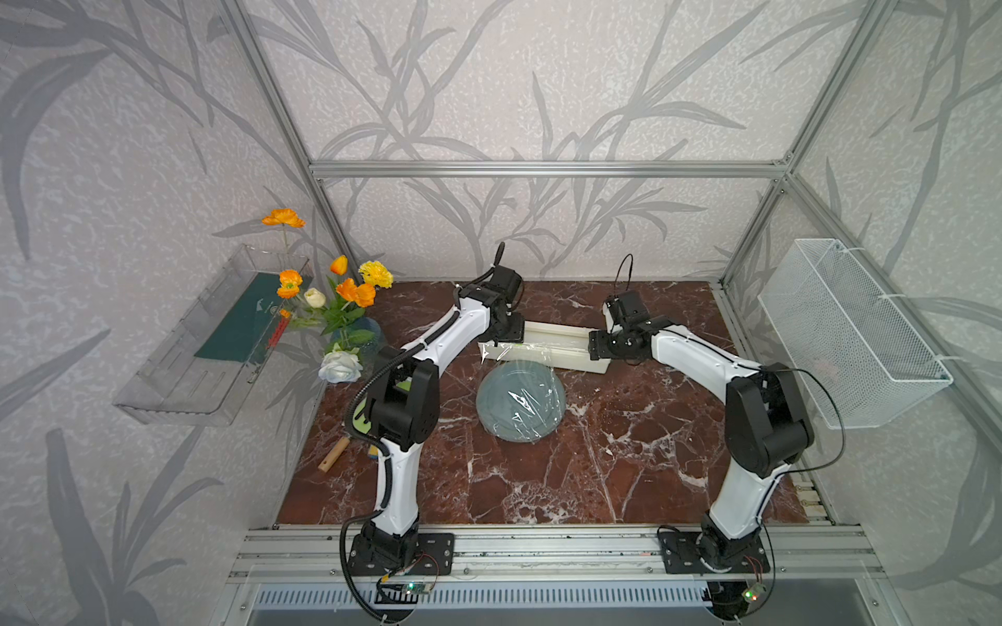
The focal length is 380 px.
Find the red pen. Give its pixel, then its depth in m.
(281, 328), 0.708 m
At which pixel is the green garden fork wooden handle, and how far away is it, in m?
(338, 447), 0.870 m
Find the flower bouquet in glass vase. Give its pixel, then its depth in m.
(344, 316), 0.854 m
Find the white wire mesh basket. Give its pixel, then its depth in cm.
(870, 372), 61.7 cm
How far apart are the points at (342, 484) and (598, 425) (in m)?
0.591
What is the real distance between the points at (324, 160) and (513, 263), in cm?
57.5
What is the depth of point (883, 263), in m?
0.739
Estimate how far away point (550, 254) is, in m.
1.209
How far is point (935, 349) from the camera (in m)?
0.613
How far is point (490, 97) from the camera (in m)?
0.854
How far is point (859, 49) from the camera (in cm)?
75.3
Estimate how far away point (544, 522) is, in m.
0.795
